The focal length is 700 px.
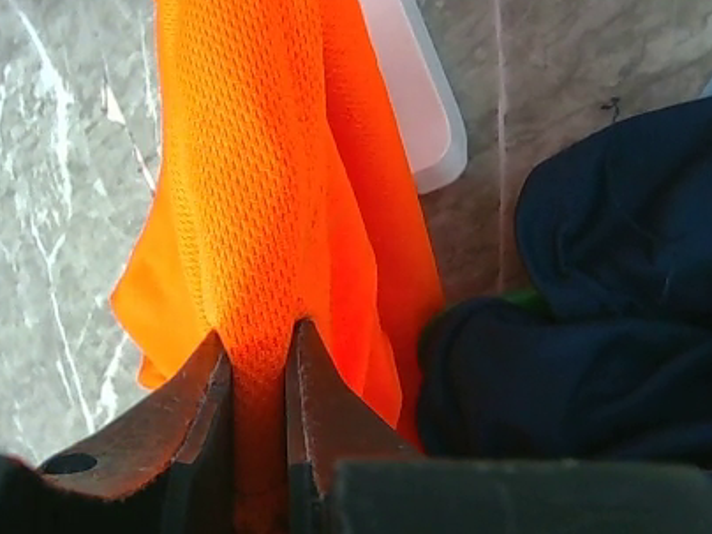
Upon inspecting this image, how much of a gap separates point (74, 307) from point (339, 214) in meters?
0.349

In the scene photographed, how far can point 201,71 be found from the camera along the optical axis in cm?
10.6

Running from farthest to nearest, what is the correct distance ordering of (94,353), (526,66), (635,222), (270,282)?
1. (94,353)
2. (526,66)
3. (635,222)
4. (270,282)

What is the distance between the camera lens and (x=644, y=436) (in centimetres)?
20.2

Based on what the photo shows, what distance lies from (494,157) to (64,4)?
24.9cm

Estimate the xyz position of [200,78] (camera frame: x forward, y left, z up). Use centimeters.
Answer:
(10.6, 2.4, 3.0)

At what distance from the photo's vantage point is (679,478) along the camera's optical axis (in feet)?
0.115

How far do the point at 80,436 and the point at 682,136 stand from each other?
41.8cm

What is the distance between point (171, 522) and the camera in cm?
6.6

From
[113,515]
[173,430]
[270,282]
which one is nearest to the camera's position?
[113,515]

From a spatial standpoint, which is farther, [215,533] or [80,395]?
[80,395]

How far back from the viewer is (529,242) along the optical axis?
23.7 cm

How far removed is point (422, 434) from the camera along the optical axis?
0.249 metres

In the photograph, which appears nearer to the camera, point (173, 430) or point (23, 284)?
point (173, 430)

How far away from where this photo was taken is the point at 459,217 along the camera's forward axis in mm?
313

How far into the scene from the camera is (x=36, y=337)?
1.512 ft

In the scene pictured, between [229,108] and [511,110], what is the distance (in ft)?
0.672

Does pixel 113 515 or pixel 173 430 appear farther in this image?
pixel 173 430

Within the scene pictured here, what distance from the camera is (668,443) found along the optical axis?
0.195 meters

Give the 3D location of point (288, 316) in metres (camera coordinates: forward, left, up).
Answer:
(0.113, 0.011, -0.008)

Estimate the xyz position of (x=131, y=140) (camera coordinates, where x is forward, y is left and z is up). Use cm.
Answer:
(37.5, 12.5, 7.1)

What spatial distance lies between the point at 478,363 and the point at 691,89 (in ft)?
0.433

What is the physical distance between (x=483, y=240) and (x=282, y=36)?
0.710 ft
